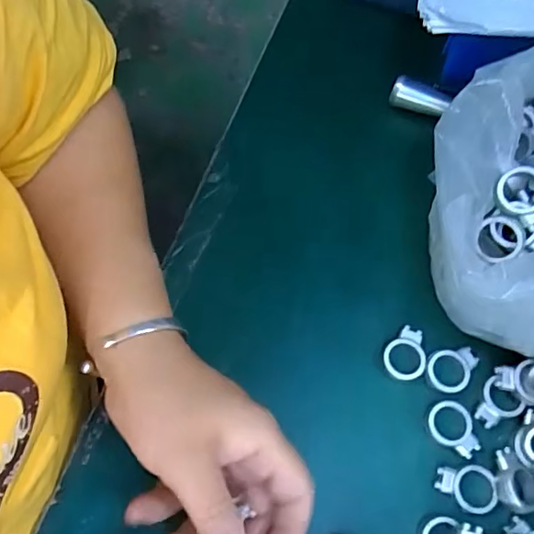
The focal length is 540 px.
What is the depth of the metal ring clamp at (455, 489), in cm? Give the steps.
Edges: (433, 486), (496, 486)
Real size ≈ 3.6 cm
Size in pixels = 496 − 433 = 63 px
Depth = focal length × real size ÷ size in pixels = 540 × 3.6 ÷ 63 = 30.9 cm
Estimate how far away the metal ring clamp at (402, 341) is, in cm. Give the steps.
Edges: (404, 325), (404, 381)
Real size ≈ 3.4 cm
Size in pixels = 381 − 325 = 56 px
Depth = focal length × real size ÷ size in pixels = 540 × 3.4 ÷ 56 = 32.8 cm
